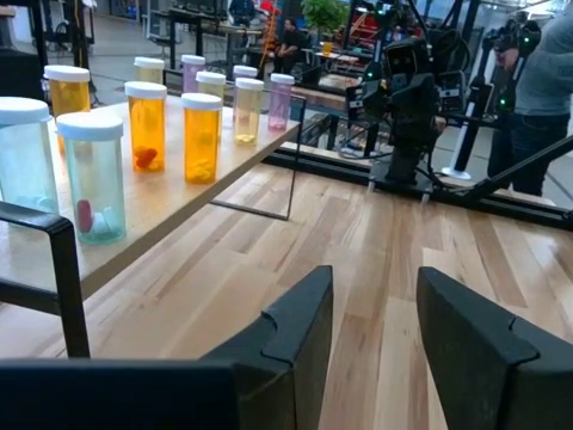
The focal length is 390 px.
the white cap at 82,126 sideways correction (meters; positive means right)	-0.124
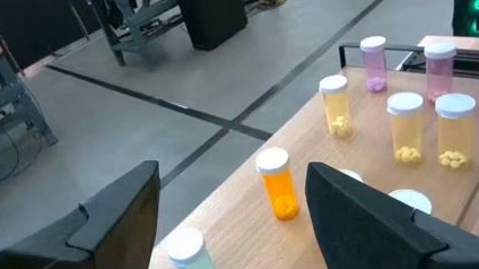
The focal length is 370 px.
the white cap at 454,103 sideways correction (meters; use signs: + is right)	0.180
